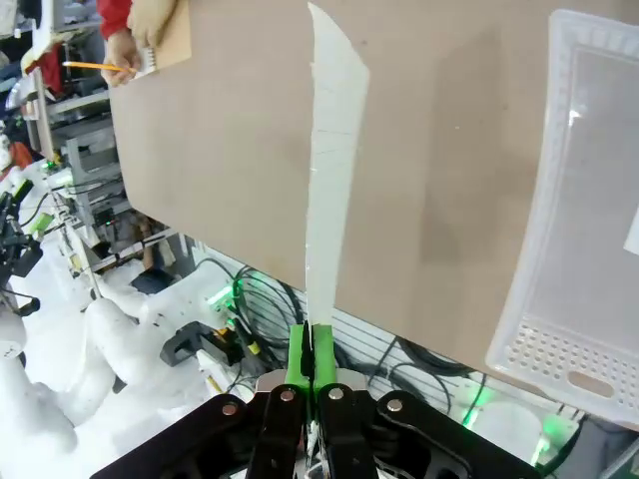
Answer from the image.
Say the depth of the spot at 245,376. About 112.7cm.
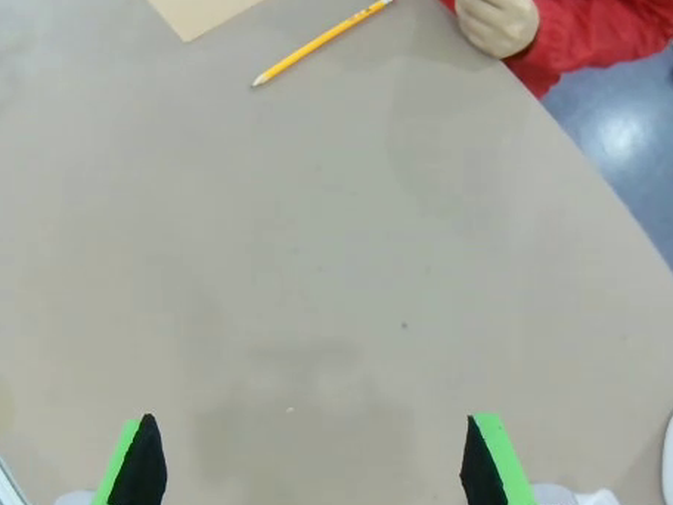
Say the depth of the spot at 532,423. About 41.6cm.
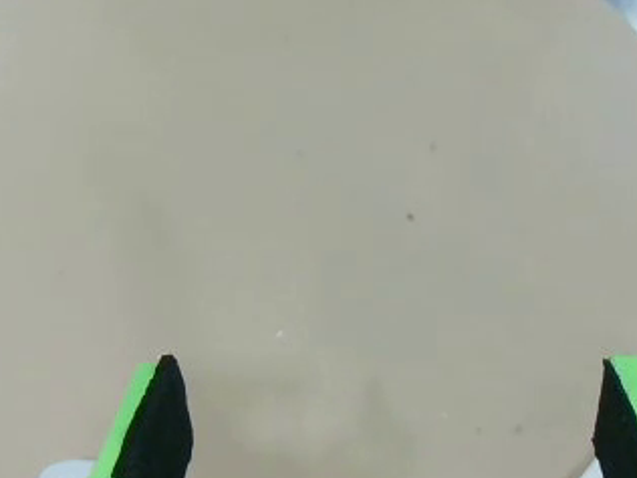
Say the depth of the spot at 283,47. About 48.6cm.
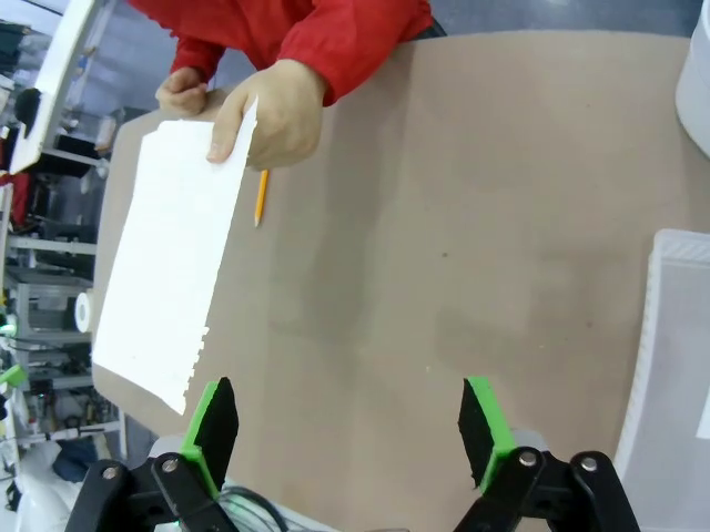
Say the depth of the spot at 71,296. About 221.3cm.
